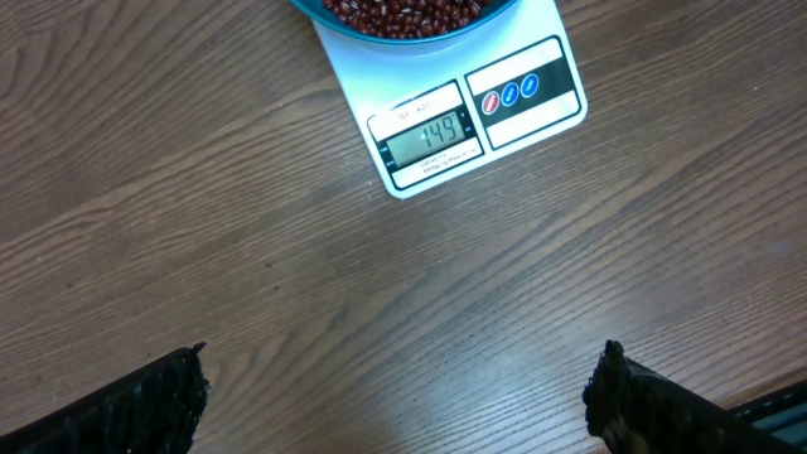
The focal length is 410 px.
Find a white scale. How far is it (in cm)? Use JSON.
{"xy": [460, 98], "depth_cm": 28.2}
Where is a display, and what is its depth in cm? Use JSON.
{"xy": [438, 133], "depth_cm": 28.8}
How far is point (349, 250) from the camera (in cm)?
31.8
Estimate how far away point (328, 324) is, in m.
0.326
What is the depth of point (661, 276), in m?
0.312
